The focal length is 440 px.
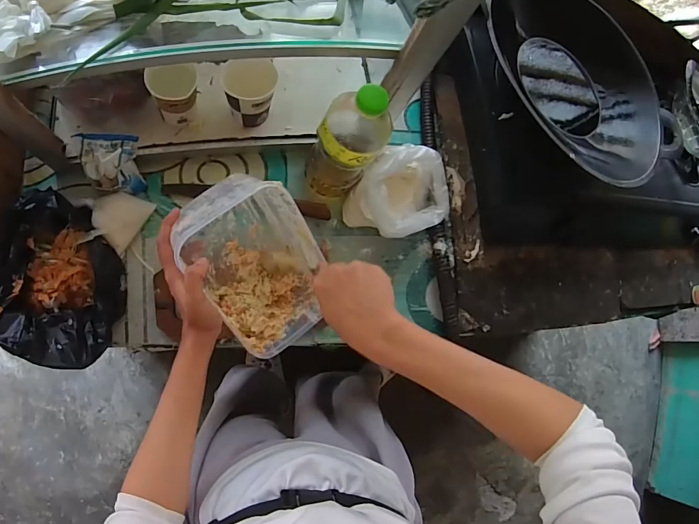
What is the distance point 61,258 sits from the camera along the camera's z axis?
1.599 ft

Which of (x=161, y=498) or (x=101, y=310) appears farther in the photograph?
(x=101, y=310)

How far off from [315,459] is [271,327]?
184 millimetres

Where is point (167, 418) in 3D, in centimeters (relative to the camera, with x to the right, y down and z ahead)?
(-17.1, 15.4, 37.6)

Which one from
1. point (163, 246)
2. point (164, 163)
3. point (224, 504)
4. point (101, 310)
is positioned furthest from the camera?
point (164, 163)

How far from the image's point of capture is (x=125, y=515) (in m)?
0.299

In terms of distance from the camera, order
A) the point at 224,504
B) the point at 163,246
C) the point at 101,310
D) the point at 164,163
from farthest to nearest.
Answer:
the point at 164,163 > the point at 101,310 > the point at 163,246 > the point at 224,504

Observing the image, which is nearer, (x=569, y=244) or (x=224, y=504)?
(x=224, y=504)

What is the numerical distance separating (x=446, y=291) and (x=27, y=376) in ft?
4.579

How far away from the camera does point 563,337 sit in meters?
1.787

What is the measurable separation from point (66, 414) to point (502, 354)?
5.224ft

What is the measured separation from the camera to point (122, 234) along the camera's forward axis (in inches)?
21.32

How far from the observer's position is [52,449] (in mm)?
1184

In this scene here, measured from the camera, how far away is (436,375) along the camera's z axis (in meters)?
0.367

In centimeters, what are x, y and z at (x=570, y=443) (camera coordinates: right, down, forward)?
(19.1, 14.3, 30.5)

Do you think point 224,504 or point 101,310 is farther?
point 101,310

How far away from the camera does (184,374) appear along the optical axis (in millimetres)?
399

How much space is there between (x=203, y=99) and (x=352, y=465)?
525 mm

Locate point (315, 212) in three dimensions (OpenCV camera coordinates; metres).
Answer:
(-0.048, -0.071, 0.619)

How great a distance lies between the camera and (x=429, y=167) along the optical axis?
61.1cm

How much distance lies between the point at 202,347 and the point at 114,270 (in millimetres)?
219

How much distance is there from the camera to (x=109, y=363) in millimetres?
1272

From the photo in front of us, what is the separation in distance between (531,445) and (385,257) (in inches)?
14.87
